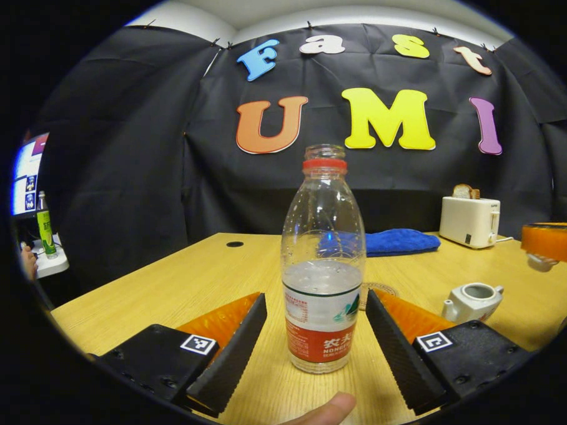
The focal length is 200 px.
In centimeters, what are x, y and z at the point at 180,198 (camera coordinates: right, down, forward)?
(-39.5, -5.7, 67.6)

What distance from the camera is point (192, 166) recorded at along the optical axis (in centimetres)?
69.5

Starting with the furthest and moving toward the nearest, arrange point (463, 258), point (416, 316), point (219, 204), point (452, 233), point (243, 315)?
point (219, 204) > point (452, 233) > point (463, 258) > point (243, 315) > point (416, 316)

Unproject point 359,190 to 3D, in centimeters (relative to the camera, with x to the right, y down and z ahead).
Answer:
(23.7, -8.1, 58.5)

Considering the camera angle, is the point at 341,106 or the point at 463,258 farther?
the point at 341,106

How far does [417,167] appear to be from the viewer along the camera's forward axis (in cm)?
52.1

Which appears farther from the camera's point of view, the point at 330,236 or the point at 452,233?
the point at 452,233

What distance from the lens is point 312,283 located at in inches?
3.89

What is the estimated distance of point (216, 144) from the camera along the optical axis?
67.6 cm

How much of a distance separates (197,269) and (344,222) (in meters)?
0.359

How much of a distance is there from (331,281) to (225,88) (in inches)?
35.96

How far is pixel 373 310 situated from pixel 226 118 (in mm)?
802

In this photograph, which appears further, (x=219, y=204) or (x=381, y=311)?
(x=219, y=204)

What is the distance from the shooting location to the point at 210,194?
2.342 ft

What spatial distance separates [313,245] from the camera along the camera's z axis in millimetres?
101

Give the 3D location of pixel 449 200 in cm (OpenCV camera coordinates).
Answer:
(50.4, -4.2, 45.0)

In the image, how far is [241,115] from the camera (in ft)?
2.206

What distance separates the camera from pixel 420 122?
0.493m

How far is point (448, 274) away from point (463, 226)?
250 millimetres

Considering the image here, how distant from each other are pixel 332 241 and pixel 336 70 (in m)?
0.830

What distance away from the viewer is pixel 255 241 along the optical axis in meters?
0.582

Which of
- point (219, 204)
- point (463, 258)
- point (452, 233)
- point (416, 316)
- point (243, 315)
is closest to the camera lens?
point (416, 316)

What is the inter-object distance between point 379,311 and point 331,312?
0.039 metres
